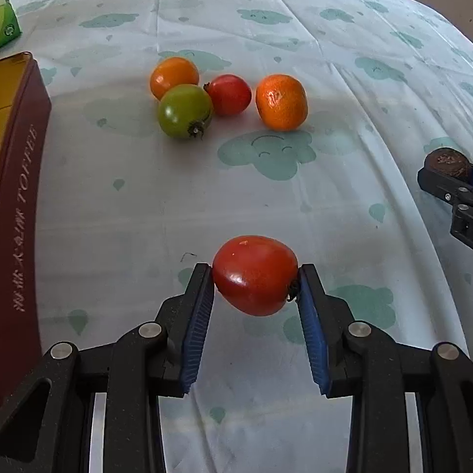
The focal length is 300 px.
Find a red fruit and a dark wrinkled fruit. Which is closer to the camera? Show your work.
Red fruit: pixel (256, 270), depth ~ 10.8 cm
Dark wrinkled fruit: pixel (447, 161), depth ~ 20.0 cm
Depths: 10.8 < 20.0
Closer: red fruit
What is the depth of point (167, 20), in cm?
28.7
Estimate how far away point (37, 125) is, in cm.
16.4
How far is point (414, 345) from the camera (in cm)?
14.4
